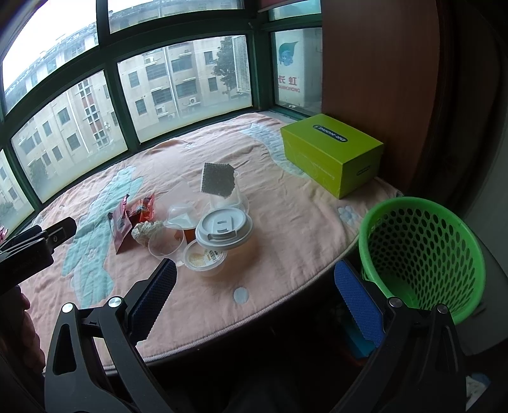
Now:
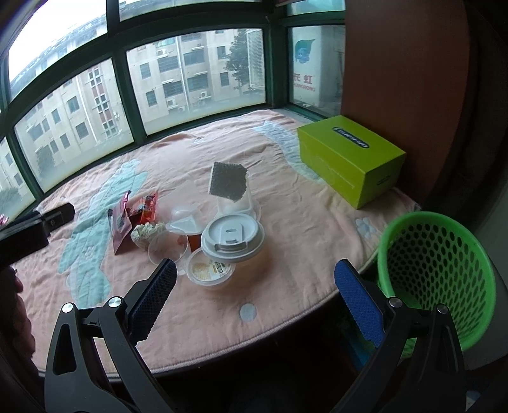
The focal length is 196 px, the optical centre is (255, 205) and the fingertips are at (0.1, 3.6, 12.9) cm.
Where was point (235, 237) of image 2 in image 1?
[226, 227]
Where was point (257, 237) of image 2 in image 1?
[245, 226]
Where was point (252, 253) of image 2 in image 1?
[241, 240]
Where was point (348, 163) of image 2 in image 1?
[327, 156]
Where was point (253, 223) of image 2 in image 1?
[241, 214]
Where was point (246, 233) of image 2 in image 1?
[235, 223]
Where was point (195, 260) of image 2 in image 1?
[191, 251]
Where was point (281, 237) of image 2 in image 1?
[268, 227]
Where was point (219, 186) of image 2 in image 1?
[210, 184]
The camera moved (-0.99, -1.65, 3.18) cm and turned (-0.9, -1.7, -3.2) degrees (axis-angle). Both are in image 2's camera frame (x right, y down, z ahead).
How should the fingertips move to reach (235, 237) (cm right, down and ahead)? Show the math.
Match in image 1: (226, 227)
Lens distortion: small
With the camera's turn undone = (226, 227) rotated by (0.9, 1.7, 3.2) degrees = (231, 222)
Parallax in y = 222 - 237 = -15 px
Pixels from centre = 222 - 205 = 17 px
Depth = (focal length * move down - pixels from centre * move ahead) / parallax = (196 * (-1.65) - 17 * 3.18) / (-15) = (-323.4 - 54.06) / (-15) = -377.46 / (-15) = 25.2 cm
Right of the camera = (x - centre x) * depth / focal length = (235 - 255) * 25.2 / 196 = -2.6 cm
Down from the camera = (y - centre y) * depth / focal length = (237 - 205) * 25.2 / 196 = 4.1 cm
From the fingertips = (right, down, depth) - fingertips = (-2.6, 4.1, 25.2) - (0.1, 3.6, 12.9) = (-2.7, 0.5, 12.3) cm
Would the fingertips close on that exact spot? no
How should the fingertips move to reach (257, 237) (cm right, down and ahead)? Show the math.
Match in image 1: (245, 226)
Lens distortion: small
With the camera's turn undone = (245, 226) rotated by (0.9, 1.7, 3.2) degrees = (250, 222)
Parallax in y = 222 - 237 = -15 px
Pixels from centre = 222 - 205 = 17 px
Depth = (focal length * move down - pixels from centre * move ahead) / parallax = (196 * (-1.65) - 17 * 3.18) / (-15) = (-323.4 - 54.06) / (-15) = -377.46 / (-15) = 25.2 cm
Right of the camera = (x - centre x) * depth / focal length = (257 - 255) * 25.2 / 196 = 0.3 cm
Down from the camera = (y - centre y) * depth / focal length = (237 - 205) * 25.2 / 196 = 4.1 cm
From the fingertips = (right, down, depth) - fingertips = (0.3, 4.1, 25.2) - (0.1, 3.6, 12.9) = (0.2, 0.5, 12.3) cm
Would the fingertips close on that exact spot? no
